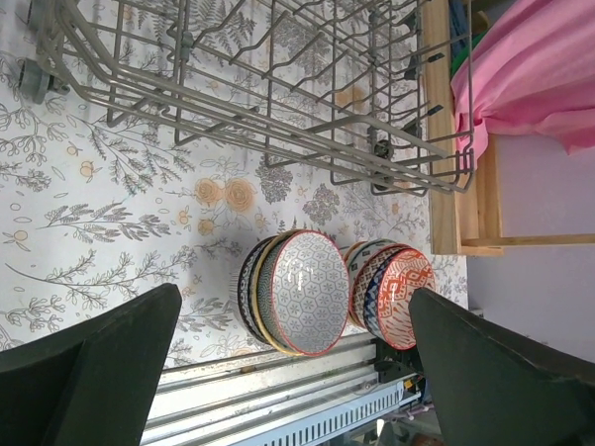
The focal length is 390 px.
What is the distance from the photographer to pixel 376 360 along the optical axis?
1.958 feet

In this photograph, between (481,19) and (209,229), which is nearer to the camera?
(209,229)

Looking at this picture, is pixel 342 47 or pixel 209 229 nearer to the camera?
pixel 209 229

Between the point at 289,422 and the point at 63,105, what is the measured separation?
421 millimetres

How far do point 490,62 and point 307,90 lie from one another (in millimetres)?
382

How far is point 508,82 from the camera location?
0.731 m

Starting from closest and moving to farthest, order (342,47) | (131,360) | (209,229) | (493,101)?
1. (131,360)
2. (209,229)
3. (342,47)
4. (493,101)

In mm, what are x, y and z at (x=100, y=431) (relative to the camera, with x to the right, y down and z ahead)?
(-48, 50, 92)

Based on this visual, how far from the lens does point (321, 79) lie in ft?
1.836

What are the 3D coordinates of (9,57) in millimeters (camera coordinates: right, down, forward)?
(-230, -132, 305)

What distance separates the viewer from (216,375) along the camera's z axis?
408mm

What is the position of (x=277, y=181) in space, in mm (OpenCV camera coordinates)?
(-25, -53, 488)

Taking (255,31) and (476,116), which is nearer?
(255,31)

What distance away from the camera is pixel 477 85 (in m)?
0.723

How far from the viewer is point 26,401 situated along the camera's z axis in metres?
0.067

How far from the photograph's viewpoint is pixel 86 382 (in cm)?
8.6

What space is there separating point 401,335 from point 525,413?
39.2 cm

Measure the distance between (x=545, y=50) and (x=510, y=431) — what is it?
80.2cm

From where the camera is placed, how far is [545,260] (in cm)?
80.8

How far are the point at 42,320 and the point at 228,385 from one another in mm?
197

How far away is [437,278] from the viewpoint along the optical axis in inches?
29.54

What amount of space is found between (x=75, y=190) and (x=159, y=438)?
0.243 meters

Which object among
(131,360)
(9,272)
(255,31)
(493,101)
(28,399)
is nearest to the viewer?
(28,399)
